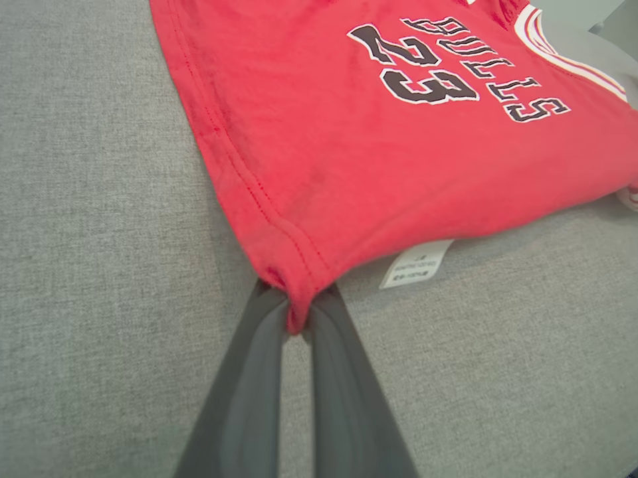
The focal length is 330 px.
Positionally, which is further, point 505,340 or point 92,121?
point 505,340

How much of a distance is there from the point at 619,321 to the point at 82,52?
1.194ft

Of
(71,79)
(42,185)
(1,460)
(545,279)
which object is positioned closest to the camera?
(1,460)

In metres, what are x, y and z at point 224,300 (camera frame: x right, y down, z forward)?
(-0.040, 0.027, 0.139)

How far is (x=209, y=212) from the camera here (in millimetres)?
151

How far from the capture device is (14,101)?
0.141 metres

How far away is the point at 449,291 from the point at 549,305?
6.9 cm

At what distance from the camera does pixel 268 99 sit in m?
0.184

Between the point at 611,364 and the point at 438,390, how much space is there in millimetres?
127

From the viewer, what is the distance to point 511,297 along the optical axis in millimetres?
193

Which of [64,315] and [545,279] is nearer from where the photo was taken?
[64,315]

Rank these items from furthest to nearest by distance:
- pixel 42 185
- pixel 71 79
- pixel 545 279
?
pixel 545 279 → pixel 71 79 → pixel 42 185

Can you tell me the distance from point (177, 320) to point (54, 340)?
45 millimetres

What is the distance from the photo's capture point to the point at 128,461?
109mm

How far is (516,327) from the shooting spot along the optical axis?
0.615 feet

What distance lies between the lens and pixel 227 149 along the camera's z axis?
16.3cm

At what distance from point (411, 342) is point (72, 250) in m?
0.157

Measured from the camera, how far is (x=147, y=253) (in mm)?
135

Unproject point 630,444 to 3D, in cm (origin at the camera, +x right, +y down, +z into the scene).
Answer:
(18.4, 12.2, 20.1)

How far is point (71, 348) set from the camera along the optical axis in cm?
11.3

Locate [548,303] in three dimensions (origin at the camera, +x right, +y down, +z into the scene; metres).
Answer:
(0.133, 0.037, 0.201)

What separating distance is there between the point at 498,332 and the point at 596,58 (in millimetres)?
424

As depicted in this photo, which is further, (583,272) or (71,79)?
(583,272)
